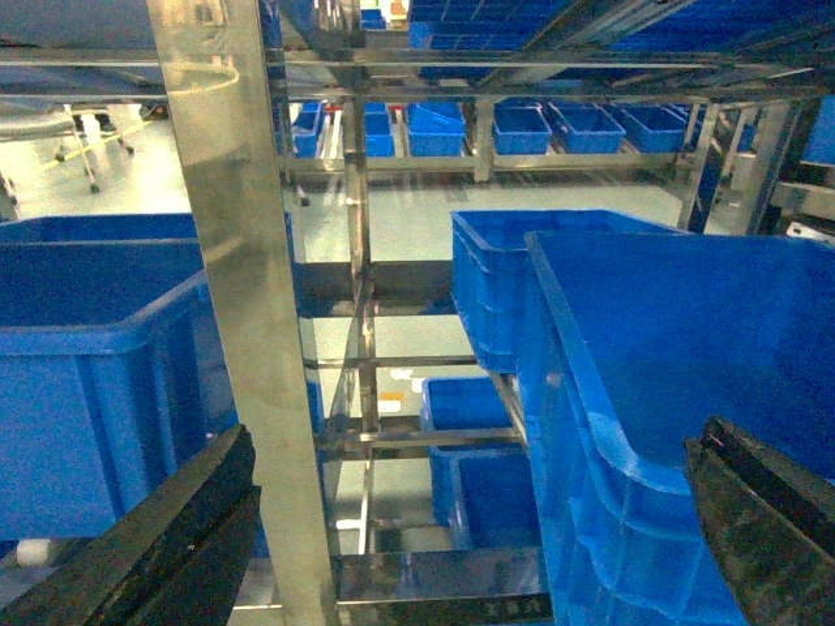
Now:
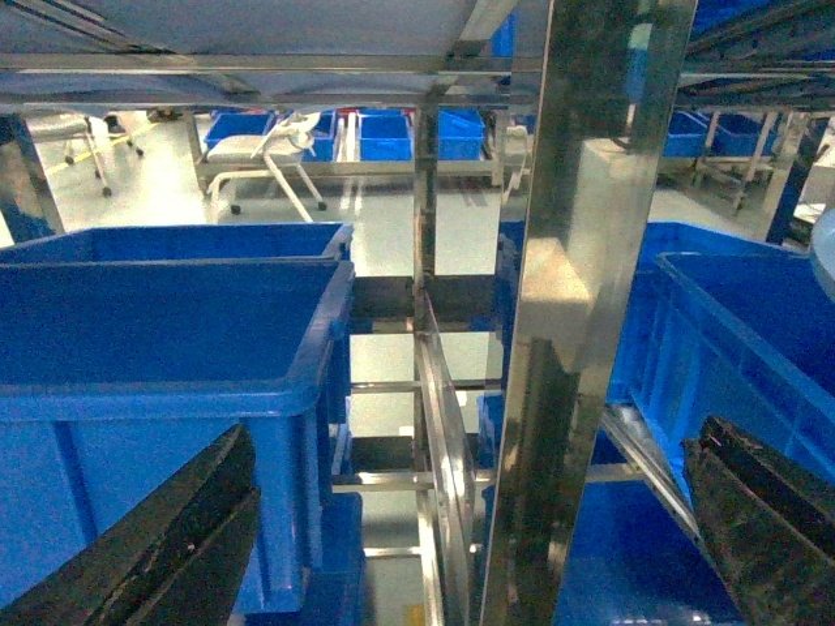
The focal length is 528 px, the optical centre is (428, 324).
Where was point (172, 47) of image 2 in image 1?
[33, 41]
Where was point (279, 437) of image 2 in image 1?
[120, 374]
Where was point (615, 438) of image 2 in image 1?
[506, 405]
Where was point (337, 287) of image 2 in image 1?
hidden
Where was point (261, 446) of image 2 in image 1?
[105, 383]
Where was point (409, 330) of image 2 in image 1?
[350, 314]
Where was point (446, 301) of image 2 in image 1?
[387, 287]
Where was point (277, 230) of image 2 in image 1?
hidden
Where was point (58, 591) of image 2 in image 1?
on the gripper
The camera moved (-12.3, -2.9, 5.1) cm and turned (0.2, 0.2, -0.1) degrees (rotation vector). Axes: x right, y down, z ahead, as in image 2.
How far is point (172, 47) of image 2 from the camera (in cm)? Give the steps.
In image 1: (33, 41)
Lens distortion: small
Without the rotation = (33, 41) rotated by (-0.2, -0.2, 0.1) degrees = (31, 42)
Parallax in x = 31 - 172 = -141 px
Pixels from centre = 31 - 428 = -397 px
Depth = (focal length × move right - pixels from centre × move ahead) / parallax = (528 × (-12.3) - (-397) × 5.1) / (-141) = (-6494.4 - (-2024.7)) / (-141) = -4469.7 / (-141) = 31.7 cm
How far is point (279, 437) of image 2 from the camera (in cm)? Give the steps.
In image 1: (120, 374)
Lens distortion: small
Without the rotation = (120, 374) rotated by (-0.2, -0.2, 0.1) degrees = (117, 375)
Parallax in x = 117 - 279 = -162 px
Pixels from centre = 117 - 428 = -311 px
Depth = (focal length × move right - pixels from centre × move ahead) / parallax = (528 × (-12.3) - (-311) × 5.1) / (-162) = (-6494.4 - (-1586.1)) / (-162) = -4908.3 / (-162) = 30.3 cm
